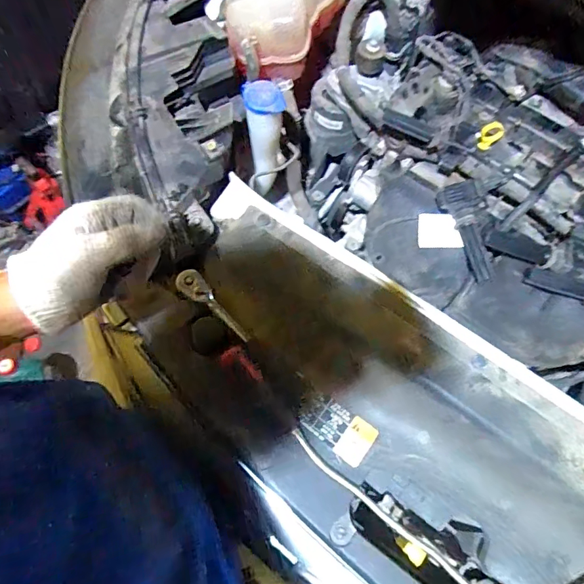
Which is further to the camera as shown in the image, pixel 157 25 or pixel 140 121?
pixel 157 25

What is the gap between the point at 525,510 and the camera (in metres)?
0.44

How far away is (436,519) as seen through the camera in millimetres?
473

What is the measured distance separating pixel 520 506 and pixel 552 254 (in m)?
0.33

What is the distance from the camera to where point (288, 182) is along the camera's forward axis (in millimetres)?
866

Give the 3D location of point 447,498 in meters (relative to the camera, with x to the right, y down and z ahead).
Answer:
(0.163, 0.215, 0.468)

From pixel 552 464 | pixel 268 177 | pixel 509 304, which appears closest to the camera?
pixel 552 464

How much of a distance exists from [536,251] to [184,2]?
602mm

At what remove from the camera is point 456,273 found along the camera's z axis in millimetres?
669

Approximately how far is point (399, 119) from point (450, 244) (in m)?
0.22

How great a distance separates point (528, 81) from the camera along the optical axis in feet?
2.45

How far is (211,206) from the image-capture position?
594 mm

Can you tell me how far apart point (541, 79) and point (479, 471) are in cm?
64.9

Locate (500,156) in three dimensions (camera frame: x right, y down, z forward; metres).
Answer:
(0.354, -0.229, 0.745)

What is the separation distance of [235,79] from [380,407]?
51.4 cm

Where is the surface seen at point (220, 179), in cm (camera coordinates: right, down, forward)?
(-9.2, -14.5, 58.1)

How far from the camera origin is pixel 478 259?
2.125 feet

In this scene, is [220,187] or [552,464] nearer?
[552,464]

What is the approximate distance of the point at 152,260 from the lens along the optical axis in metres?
0.40

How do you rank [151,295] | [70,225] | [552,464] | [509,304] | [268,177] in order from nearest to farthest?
1. [70,225]
2. [552,464]
3. [151,295]
4. [509,304]
5. [268,177]

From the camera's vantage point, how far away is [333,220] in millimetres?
934

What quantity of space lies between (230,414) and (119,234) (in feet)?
0.79
